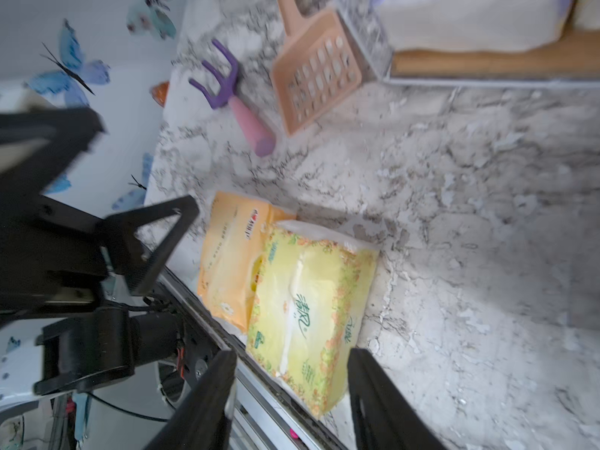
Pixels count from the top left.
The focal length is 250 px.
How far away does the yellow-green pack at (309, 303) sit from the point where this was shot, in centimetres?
Roughly 19.4 cm.
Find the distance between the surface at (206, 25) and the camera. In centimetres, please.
Roughly 41.9 cm.
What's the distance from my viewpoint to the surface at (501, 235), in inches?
Roughly 6.7 in.
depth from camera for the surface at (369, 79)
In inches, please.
Roughly 9.3 in.
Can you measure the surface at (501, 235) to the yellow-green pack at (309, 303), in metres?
Roughly 0.135 m.
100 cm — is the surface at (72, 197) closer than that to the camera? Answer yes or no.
Yes.
